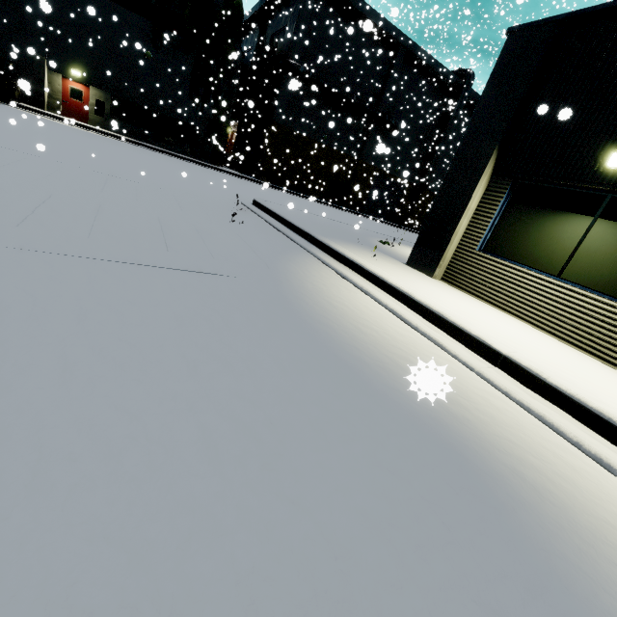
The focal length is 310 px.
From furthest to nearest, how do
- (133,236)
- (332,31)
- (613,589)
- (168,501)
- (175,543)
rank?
(332,31)
(133,236)
(613,589)
(168,501)
(175,543)

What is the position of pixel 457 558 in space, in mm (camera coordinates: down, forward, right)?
(1126, 1389, 670)

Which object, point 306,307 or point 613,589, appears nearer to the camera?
point 613,589

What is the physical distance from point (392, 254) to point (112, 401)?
8.37 meters

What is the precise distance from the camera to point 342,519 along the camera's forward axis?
54.7 inches

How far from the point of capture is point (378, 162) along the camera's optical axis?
110 feet

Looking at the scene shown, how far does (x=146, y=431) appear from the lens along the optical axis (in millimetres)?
1474

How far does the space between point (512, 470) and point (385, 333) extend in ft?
6.06

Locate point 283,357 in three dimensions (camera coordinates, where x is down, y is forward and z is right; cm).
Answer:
(39, 246, -20)

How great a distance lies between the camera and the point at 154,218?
16.9ft

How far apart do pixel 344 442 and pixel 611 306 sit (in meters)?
5.25

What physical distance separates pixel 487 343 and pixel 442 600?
305 centimetres

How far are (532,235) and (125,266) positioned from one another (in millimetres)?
6613

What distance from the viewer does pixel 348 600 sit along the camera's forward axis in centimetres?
112

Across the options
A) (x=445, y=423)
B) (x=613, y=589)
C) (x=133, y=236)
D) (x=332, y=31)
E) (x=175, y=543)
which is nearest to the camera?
(x=175, y=543)

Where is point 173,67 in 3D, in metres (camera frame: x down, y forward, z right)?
(-17.48, 22.33, -9.80)

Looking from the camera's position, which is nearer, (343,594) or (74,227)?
(343,594)

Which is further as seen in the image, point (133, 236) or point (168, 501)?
point (133, 236)

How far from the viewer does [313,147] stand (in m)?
29.8

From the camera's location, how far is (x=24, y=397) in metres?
1.44

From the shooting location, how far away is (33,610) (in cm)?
86

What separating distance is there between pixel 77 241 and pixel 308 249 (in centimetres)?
418

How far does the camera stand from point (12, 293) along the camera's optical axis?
6.95 feet
